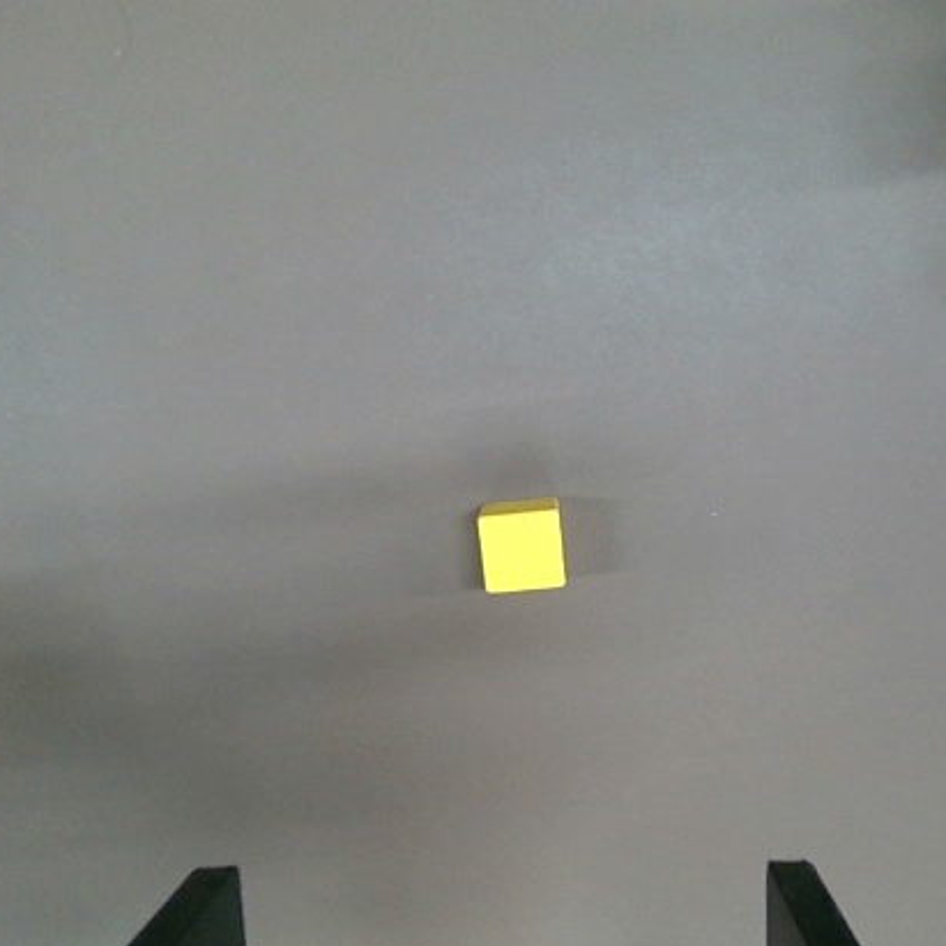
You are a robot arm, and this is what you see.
[INFO] EE-frame vertical error the yellow block at 521,539: 25 mm up
[INFO] the yellow block at 521,539 distance along gripper axis: 384 mm
